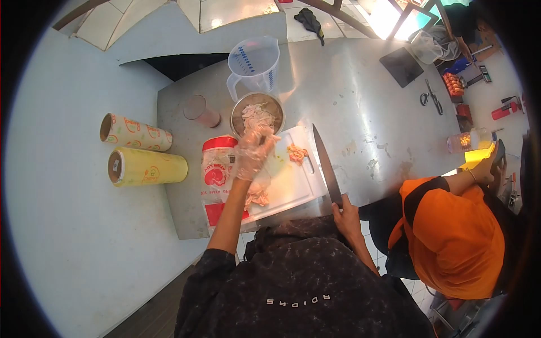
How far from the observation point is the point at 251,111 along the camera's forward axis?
56.7 cm

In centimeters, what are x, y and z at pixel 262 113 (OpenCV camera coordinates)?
(-2.6, -20.0, 56.4)

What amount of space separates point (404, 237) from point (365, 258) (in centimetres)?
17.4

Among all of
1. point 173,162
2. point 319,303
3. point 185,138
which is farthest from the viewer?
point 185,138

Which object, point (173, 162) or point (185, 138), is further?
point (185, 138)

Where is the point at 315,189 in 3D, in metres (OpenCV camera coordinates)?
(0.150, 0.055, 0.563)

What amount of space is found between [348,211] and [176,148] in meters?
0.658

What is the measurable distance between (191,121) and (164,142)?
5.37 inches

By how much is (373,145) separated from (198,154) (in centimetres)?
65.0

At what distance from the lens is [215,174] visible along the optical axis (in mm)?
549

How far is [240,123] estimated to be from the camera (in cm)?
57.6

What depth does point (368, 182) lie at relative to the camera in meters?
0.542

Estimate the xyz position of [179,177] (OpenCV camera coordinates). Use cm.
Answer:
(-33.9, 1.7, 58.5)

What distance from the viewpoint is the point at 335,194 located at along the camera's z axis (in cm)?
45.6

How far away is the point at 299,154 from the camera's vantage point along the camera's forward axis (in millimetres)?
557

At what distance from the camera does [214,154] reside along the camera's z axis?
21.79 inches

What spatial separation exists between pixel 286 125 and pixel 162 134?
0.472m

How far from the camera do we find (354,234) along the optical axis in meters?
0.397

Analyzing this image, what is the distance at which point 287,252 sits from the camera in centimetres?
34.2

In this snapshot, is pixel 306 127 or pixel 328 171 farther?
pixel 306 127

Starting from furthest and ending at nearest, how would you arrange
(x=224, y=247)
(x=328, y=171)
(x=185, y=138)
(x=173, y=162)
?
(x=185, y=138)
(x=173, y=162)
(x=328, y=171)
(x=224, y=247)

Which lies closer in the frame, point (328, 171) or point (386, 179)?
point (328, 171)

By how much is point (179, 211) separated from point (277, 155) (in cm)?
45.5
